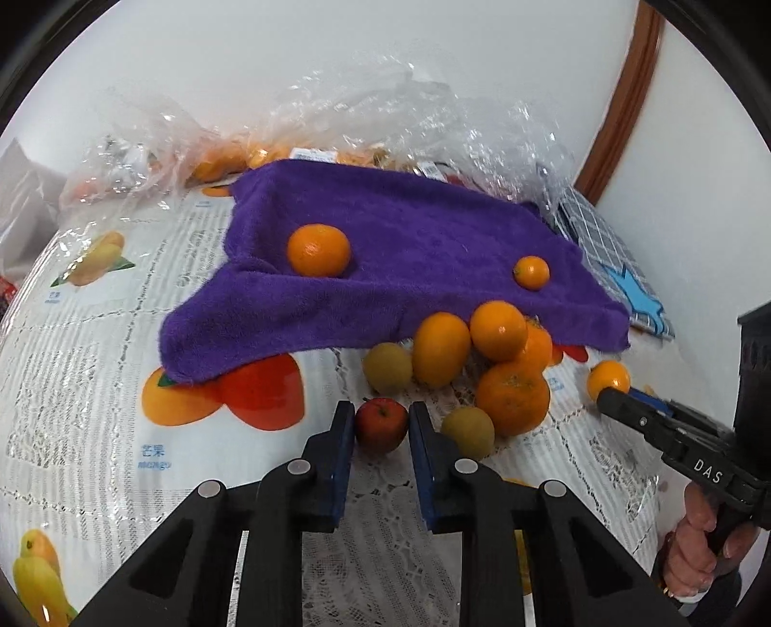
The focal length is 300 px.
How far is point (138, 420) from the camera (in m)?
0.099
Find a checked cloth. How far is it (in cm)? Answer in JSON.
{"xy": [602, 241], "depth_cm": 39.2}
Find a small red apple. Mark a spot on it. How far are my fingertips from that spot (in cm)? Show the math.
Where the fingertips would meet: at (381, 410), depth ~ 13.1 cm
Small red apple: at (380, 425), depth ~ 11.5 cm
Forward = object depth - fingertip depth = 11.5 - 13.1 = -1.6 cm
Right of the fingertips ~ 0.0 cm
Down from the fingertips ~ 0.2 cm
Distance = sqrt(forward**2 + right**2 + down**2) = sqrt((-1.6)**2 + 0.0**2 + 0.2**2) = 1.6 cm
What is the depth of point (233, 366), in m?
0.133
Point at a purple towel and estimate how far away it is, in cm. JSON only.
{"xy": [414, 227], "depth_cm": 27.8}
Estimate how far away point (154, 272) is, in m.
0.162
